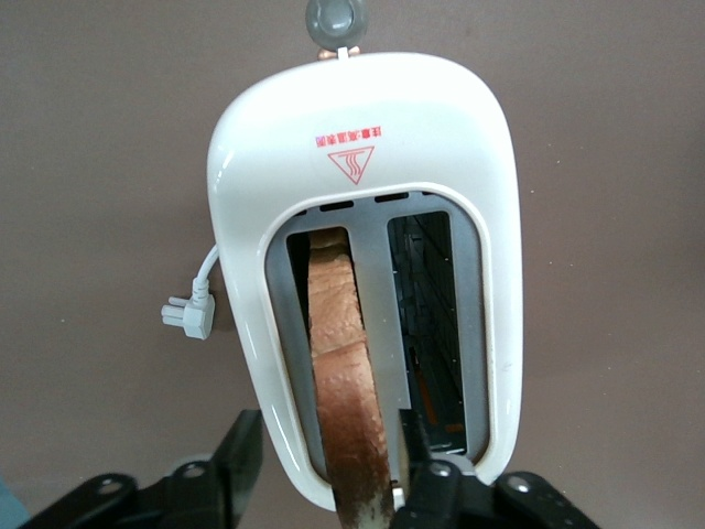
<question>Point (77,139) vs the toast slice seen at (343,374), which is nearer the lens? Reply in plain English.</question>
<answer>The toast slice seen at (343,374) is closer to the camera.</answer>
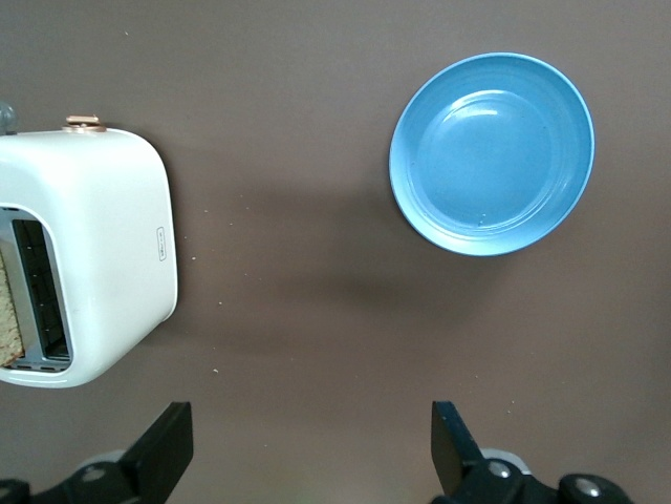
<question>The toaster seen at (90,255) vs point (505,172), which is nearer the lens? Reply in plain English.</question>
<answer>The toaster seen at (90,255) is closer to the camera.</answer>
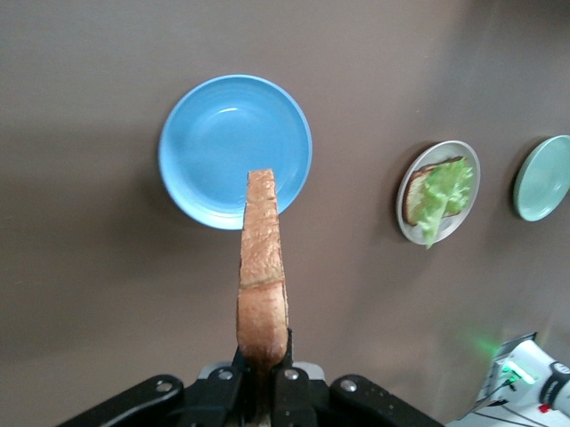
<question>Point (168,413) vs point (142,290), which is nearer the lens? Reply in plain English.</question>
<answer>Point (168,413) is closer to the camera.</answer>
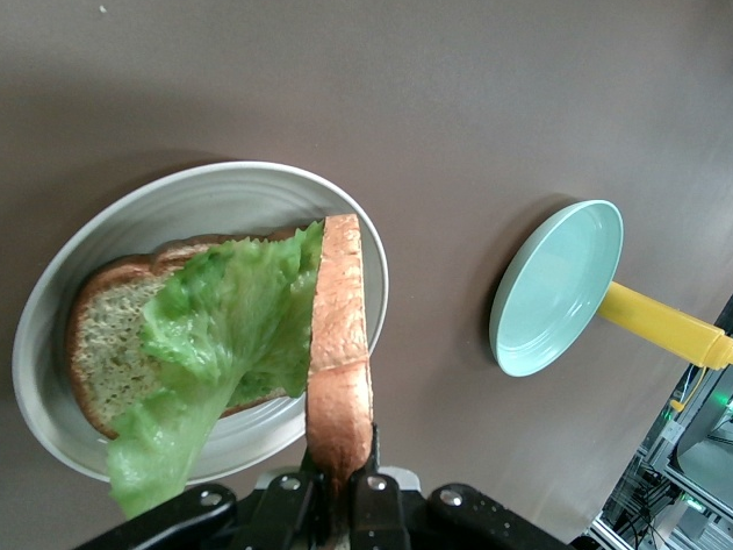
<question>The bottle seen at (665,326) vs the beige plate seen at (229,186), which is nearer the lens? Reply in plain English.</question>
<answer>The beige plate is closer to the camera.</answer>
